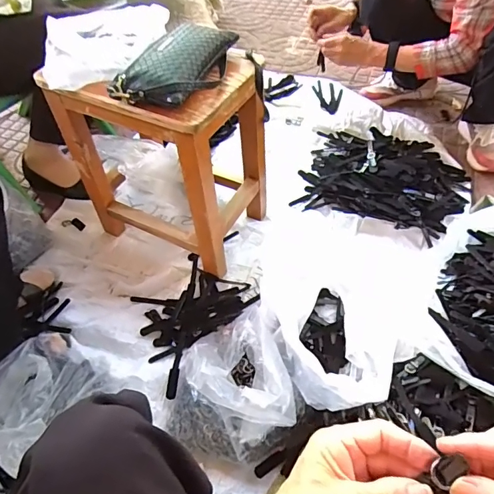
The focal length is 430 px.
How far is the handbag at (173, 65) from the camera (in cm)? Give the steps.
Opposite edges: (121, 99), (233, 31)
Actual size ≈ 20.2 cm
Size in pixels = sqrt((233 - 121)^2 + (99 - 31)^2) = 131 px
Distance = focal length * actual size / size in pixels = 430 * 20.2 / 131 = 66.3 cm
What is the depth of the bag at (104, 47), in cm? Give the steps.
Opposite edges: (45, 49), (166, 32)
Actual size ≈ 20.5 cm
Size in pixels = sqrt((166 - 45)^2 + (49 - 32)^2) = 122 px
Distance = focal length * actual size / size in pixels = 430 * 20.5 / 122 = 72.3 cm
